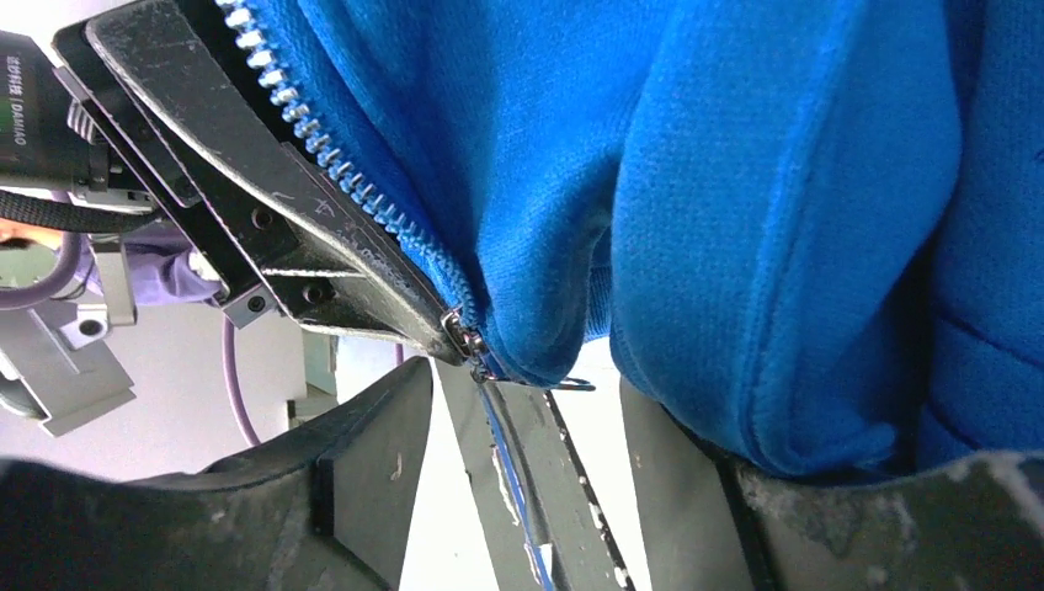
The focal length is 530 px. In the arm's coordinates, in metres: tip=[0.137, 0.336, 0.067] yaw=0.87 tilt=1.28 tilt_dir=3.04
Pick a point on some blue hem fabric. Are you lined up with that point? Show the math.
Blue hem fabric: at (766, 138)
Spot straight below the gripper: (524, 367)
Offset right in the image ≈ 0.095 m
Offset up in the image ≈ 0.032 m
Image right, in the arm's axes = (cos(yaw), sin(yaw)) = (cos(0.87), sin(0.87)) = (0.645, 0.764)
Image up, in the arm's axes = (-sin(yaw), cos(yaw)) = (-0.764, 0.645)
Move = offset right * image right + offset up * image up = 0.095 * (0.645, 0.764) + 0.032 * (-0.764, 0.645) = (0.037, 0.093) m
New position = tip + move = (0.137, 0.336) + (0.037, 0.093) = (0.174, 0.429) m
Length of the move = sqrt(0.037^2 + 0.093^2) = 0.100 m
Lined up (within 0.02 m)? 0.100 >= 0.02, so no
